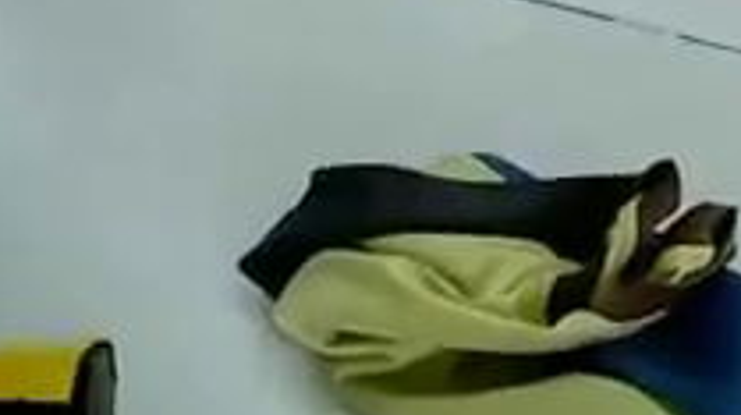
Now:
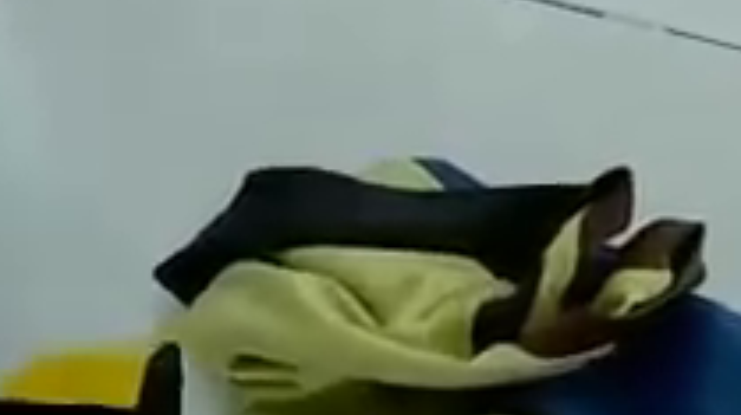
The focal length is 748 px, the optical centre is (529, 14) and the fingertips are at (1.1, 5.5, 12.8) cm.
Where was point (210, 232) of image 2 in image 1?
[286, 226]
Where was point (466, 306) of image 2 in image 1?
[543, 281]
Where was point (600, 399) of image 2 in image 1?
[660, 354]
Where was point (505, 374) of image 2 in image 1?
[582, 337]
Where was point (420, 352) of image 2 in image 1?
[508, 322]
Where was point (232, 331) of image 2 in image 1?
[332, 311]
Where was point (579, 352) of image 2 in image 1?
[640, 317]
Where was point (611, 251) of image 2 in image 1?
[659, 233]
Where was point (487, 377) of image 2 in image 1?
[567, 341]
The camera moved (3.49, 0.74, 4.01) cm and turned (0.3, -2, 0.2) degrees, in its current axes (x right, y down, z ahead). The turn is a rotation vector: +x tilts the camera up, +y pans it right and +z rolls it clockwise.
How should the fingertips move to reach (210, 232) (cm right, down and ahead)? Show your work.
Match in image 1: (286, 226)
Lens distortion: too large to triangulate
Depth by eye ≈ 29.2 cm
Right of the camera ≈ -13.7 cm
Down from the camera ≈ 9.4 cm
From the fingertips = (right, down, depth) - fingertips = (-13.7, 9.4, 29.2) - (1.1, 5.5, 12.8) = (-14.8, 3.9, 16.4) cm
Is that point where the fingertips would close? no
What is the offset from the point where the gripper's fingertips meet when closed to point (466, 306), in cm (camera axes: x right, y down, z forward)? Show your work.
Match in image 1: (543, 281)
Lens distortion: large, but it has little effect on this depth
Corrected for the turn = (543, 281) rotated by (-0.3, 2, -0.2) degrees = (570, 286)
Disparity in x = 570 - 466 = 104 px
Pixels from centre = 570 - 529 = 41 px
Depth = (focal length · move right - pixels from centre · move ahead) / disparity = (748 · 3.49 - 41 · 4.01) / 104 = (2610.52 - 164.41) / 104 = 2446.11 / 104 = 23.5 cm
Right of the camera ≈ -2.1 cm
Down from the camera ≈ 9.8 cm
From the fingertips = (right, down, depth) - fingertips = (-2.1, 9.8, 23.5) - (1.1, 5.5, 12.8) = (-3.2, 4.3, 10.7) cm
Is that point where the fingertips would close? no
